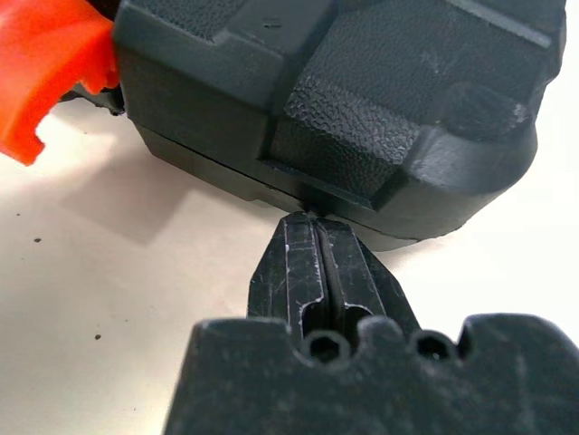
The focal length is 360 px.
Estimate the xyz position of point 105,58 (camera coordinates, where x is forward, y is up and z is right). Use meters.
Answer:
(0.076, 0.034, -0.038)

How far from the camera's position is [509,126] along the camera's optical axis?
74mm

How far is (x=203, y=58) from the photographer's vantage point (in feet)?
0.231

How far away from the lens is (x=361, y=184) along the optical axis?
0.077 meters

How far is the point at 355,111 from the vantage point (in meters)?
0.072

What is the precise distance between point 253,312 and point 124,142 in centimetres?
9.2

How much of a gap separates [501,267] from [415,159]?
8.9 cm

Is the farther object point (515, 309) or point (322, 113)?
point (515, 309)

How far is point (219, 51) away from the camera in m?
0.070

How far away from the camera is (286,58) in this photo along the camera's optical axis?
71 millimetres

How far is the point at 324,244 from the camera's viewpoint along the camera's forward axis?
79mm

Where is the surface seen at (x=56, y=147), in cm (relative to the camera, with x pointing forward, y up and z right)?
(12.3, 2.4, -7.9)

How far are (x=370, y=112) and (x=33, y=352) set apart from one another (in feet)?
0.362

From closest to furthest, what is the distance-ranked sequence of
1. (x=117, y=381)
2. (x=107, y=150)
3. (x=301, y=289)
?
(x=301, y=289) < (x=117, y=381) < (x=107, y=150)

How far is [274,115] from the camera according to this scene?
0.072 m

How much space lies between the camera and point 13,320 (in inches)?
4.02

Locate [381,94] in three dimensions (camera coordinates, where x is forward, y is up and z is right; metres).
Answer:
(0.073, 0.025, 0.020)

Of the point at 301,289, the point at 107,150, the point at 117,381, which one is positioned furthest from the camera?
the point at 107,150

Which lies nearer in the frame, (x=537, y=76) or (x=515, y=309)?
(x=537, y=76)

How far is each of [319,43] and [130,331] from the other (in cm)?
9.4

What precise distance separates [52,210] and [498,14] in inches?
5.46

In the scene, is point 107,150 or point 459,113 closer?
point 459,113
